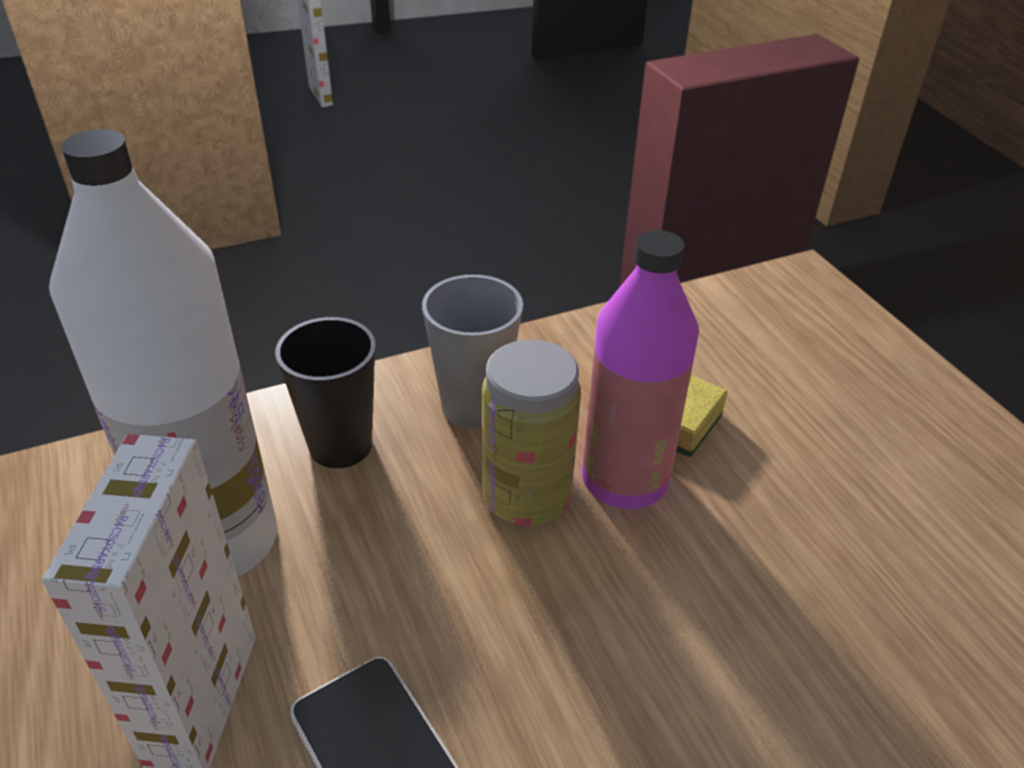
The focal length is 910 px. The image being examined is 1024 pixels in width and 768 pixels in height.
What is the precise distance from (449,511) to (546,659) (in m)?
0.14

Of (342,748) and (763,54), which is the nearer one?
(342,748)

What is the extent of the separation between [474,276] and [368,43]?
3359 mm

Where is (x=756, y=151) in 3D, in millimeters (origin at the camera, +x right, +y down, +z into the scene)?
(539, -512, 2004)

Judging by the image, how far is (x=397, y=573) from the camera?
25.30 inches

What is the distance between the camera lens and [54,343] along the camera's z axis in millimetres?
2283

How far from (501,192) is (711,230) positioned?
955 mm

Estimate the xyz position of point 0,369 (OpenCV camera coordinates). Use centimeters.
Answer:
(-124.1, -3.5, 220.6)

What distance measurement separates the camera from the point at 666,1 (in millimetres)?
4201

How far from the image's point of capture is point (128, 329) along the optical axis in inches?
19.01

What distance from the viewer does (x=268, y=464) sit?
2.357ft

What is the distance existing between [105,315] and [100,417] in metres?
0.09

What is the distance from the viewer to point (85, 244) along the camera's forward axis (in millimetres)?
469

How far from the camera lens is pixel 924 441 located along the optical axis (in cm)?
75.1

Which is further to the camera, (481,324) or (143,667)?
(481,324)

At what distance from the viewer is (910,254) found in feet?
8.71

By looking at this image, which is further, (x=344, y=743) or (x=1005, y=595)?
(x=1005, y=595)
